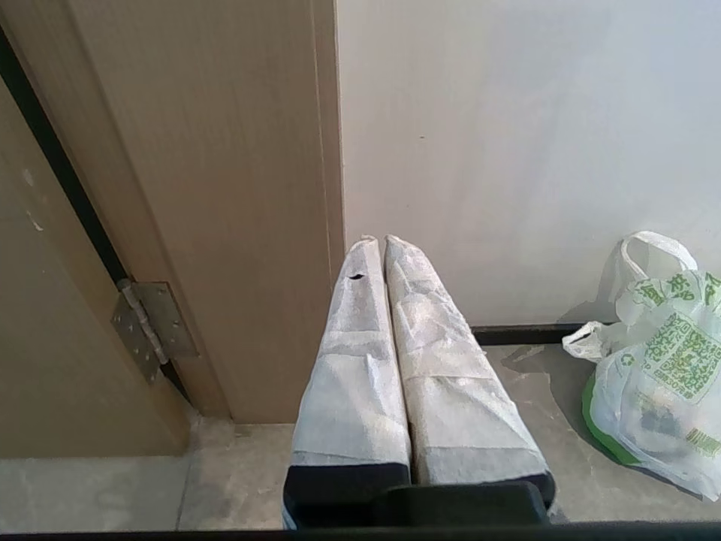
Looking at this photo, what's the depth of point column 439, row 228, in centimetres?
72.0 cm
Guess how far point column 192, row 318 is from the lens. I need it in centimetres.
61.3 cm
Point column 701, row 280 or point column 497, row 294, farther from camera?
Point column 497, row 294
